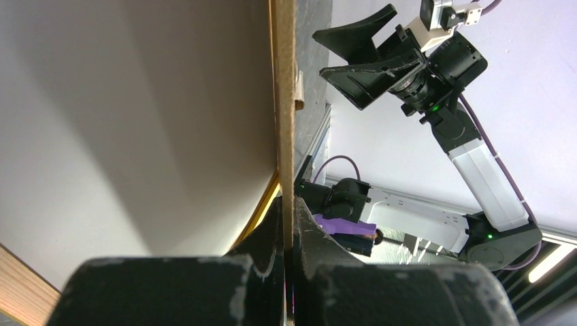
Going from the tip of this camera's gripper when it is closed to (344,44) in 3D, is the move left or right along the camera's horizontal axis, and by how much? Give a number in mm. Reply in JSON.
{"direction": "right", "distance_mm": 79}

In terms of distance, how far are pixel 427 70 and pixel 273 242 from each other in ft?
1.454

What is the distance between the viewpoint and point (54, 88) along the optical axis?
0.136 meters

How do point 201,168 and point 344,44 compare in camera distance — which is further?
point 344,44

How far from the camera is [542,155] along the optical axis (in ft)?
2.380

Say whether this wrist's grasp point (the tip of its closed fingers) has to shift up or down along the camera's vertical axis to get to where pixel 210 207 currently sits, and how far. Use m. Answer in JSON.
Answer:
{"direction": "down", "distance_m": 0.026}

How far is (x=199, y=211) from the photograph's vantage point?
28.4cm

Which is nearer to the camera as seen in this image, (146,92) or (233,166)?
(146,92)

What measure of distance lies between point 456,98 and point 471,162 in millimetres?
110

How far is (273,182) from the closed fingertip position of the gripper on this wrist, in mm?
307

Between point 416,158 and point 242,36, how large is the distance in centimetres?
70.5

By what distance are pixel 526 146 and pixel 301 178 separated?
0.571 metres

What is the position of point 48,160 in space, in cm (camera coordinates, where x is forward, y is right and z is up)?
(14.1, -11.8, 0.2)

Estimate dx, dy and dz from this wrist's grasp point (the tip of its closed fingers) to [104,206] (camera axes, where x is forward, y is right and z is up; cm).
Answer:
(2.7, -11.2, -0.7)

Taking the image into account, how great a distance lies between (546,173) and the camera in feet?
2.461

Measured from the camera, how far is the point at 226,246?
0.363m

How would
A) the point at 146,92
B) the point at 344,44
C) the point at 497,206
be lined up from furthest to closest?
the point at 497,206 → the point at 344,44 → the point at 146,92

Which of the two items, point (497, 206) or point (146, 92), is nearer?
point (146, 92)

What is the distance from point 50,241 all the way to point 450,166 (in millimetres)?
895

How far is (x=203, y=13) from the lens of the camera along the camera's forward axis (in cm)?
22.6

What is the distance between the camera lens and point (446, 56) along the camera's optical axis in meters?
0.421

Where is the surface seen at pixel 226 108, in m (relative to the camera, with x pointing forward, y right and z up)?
(0.290, -0.066, 0.055)

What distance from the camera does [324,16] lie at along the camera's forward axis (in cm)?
57.1

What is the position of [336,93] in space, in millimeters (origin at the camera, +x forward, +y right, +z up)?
(804, 117, 194)

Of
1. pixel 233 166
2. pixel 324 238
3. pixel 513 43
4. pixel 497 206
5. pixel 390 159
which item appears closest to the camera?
pixel 324 238

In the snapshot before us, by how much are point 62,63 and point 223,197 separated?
0.209 m

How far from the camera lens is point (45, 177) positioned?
5.54 inches
